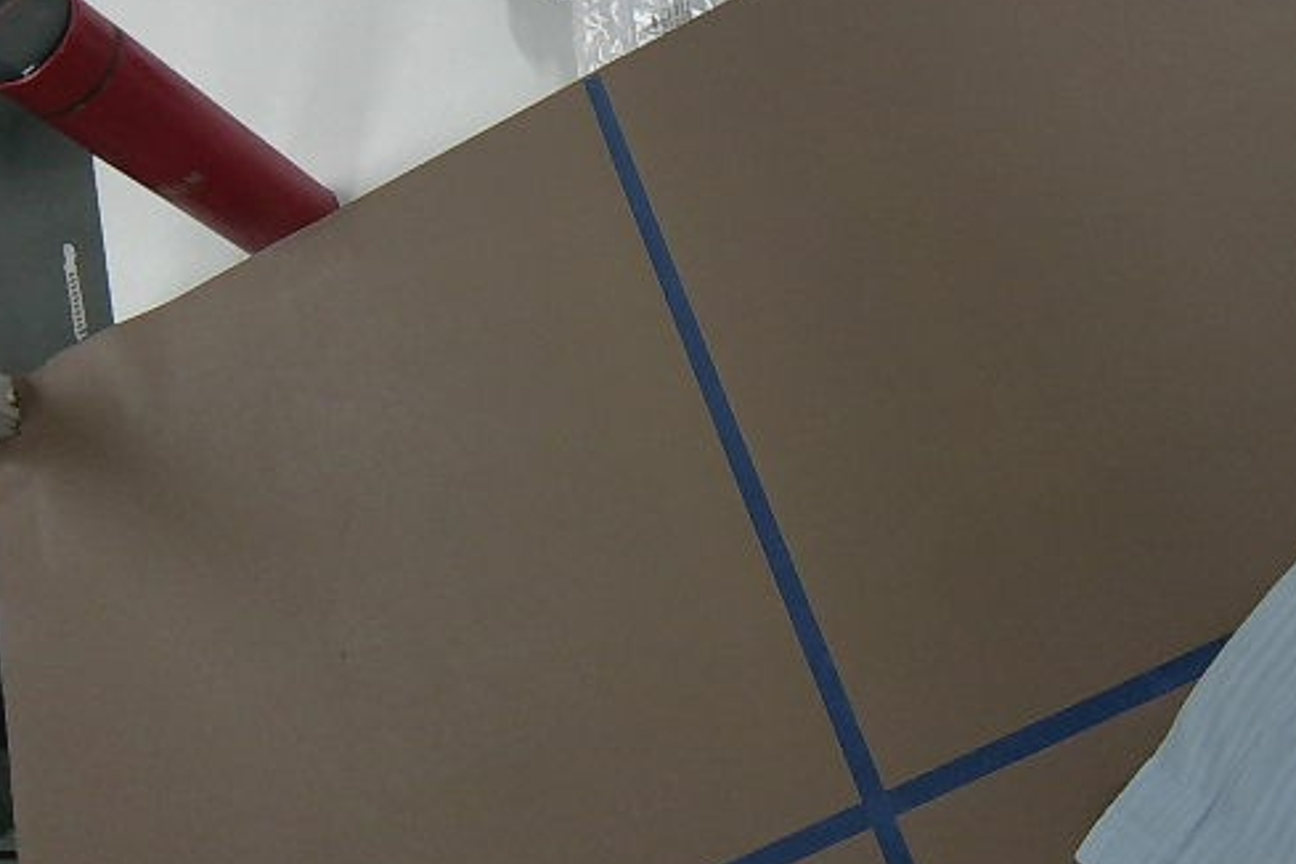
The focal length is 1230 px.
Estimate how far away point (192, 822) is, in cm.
56.7
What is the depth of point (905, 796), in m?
0.48
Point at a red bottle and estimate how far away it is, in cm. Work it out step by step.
Position in the image: (51, 51)
Edge pixels: (123, 169), (186, 81)
Size in pixels = √((186 - 123)² + (169 - 81)²) = 108 px
Physical size ≈ 6.0 cm
Distance = focal length · physical size / size in pixels = 1230 · 6.0 / 108 = 68.3 cm
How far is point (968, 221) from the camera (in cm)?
56.8
